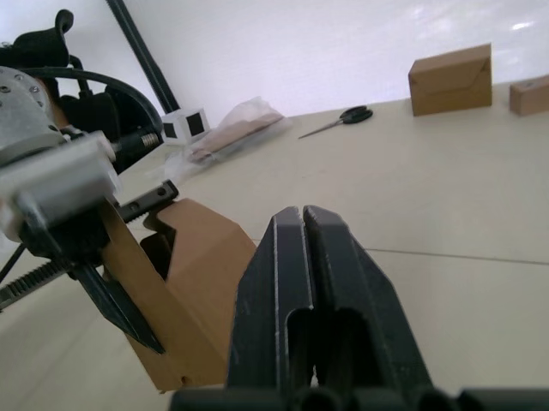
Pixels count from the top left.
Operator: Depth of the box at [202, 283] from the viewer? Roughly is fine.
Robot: 14 cm
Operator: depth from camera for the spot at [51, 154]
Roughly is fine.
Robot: 14 cm
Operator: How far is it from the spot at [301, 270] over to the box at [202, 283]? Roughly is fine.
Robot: 9 cm
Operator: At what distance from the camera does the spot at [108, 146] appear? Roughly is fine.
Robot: 15 cm
